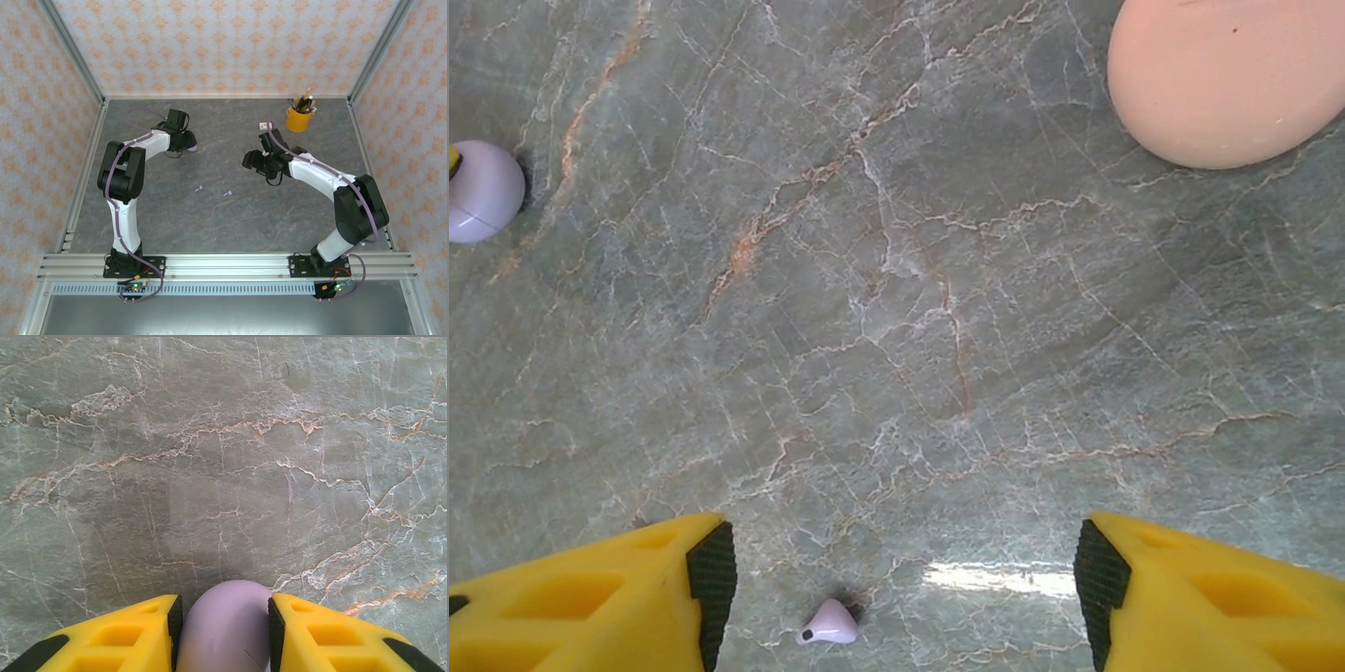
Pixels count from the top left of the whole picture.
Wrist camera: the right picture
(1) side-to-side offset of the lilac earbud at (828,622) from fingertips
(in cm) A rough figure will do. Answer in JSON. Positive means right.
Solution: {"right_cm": -3}
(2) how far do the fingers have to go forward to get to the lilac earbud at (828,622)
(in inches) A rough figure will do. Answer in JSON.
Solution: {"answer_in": 2}
